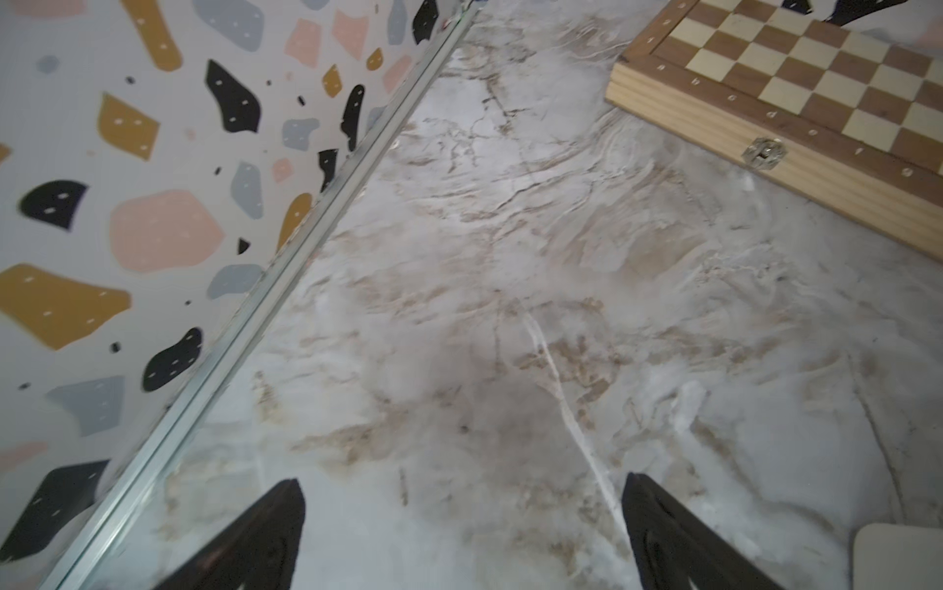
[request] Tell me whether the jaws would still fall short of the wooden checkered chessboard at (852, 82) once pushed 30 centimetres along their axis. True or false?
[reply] False
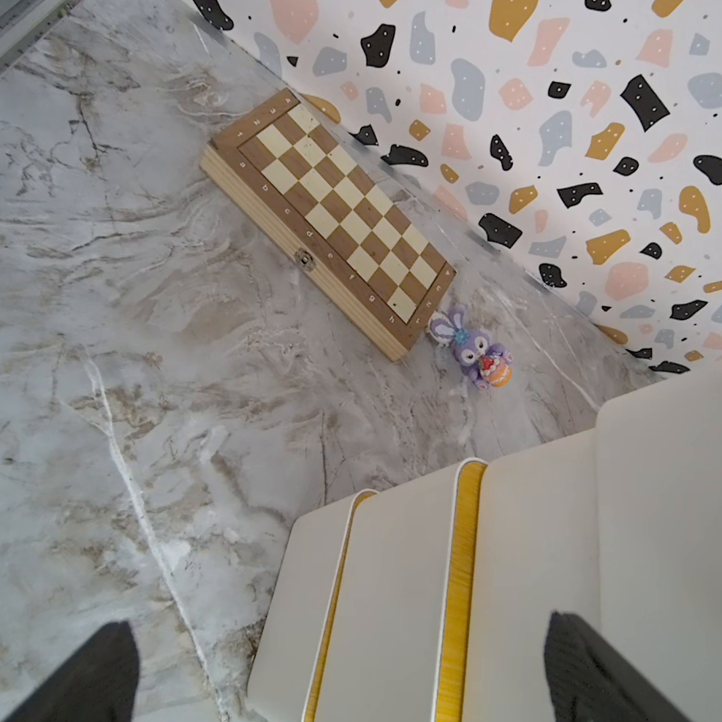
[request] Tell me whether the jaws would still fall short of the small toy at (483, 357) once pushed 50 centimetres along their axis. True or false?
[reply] False
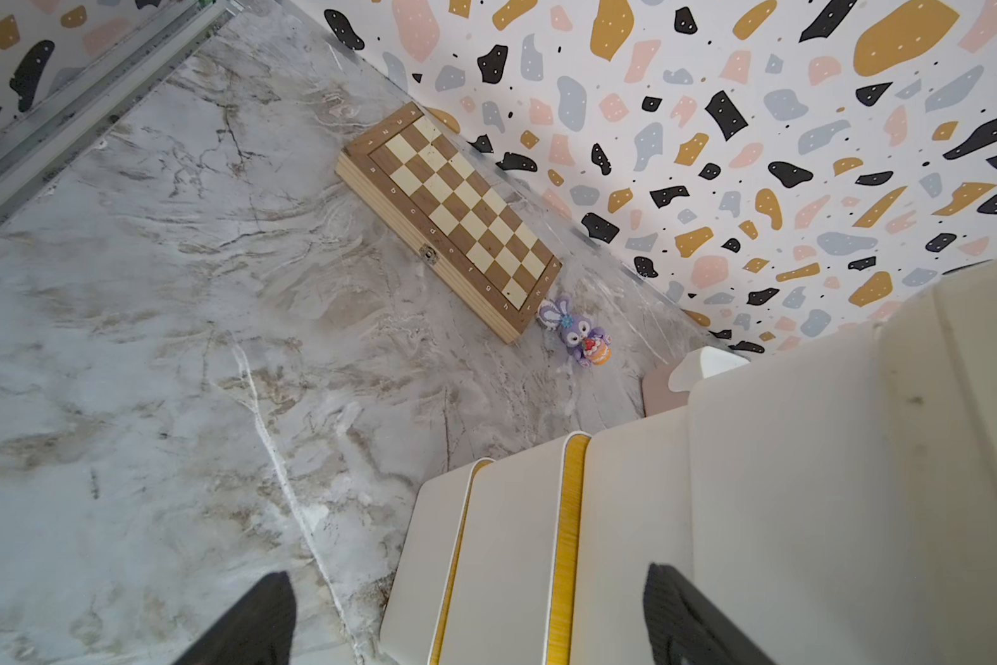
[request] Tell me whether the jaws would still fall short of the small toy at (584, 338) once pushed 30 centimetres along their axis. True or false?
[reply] True
